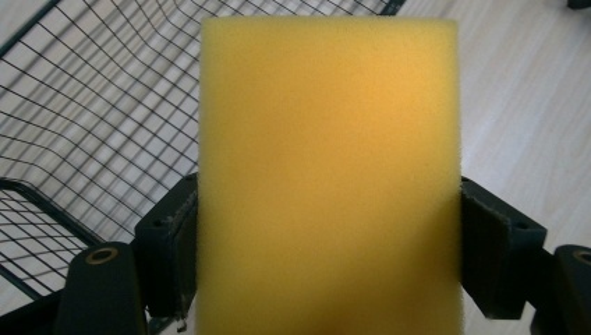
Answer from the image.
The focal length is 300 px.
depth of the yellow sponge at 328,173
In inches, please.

around 2.9 in

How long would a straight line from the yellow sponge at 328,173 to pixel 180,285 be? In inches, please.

around 1.7 in

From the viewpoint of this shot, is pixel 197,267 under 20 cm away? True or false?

true

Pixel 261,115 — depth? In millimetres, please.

around 72 mm

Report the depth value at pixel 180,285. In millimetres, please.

around 67 mm

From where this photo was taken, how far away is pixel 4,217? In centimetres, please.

around 20.0 cm

